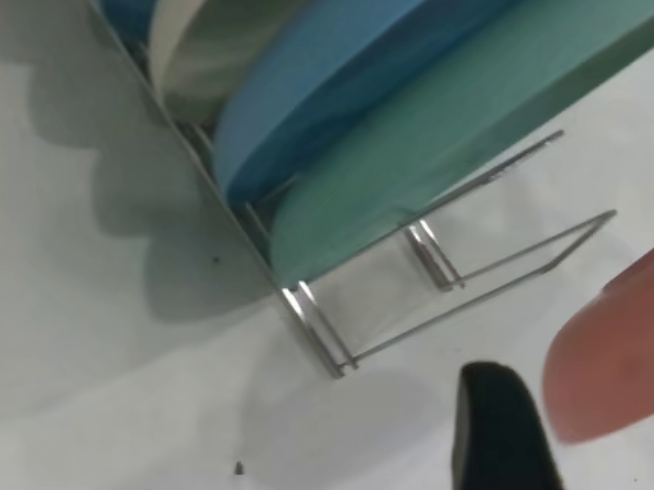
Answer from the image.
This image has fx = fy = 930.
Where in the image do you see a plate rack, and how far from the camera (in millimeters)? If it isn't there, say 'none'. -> <446, 284>, 430 mm
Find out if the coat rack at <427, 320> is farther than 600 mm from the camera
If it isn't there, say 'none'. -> none
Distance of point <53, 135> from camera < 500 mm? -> Yep
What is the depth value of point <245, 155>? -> 280 mm
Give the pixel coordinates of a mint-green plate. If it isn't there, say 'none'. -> <492, 102>
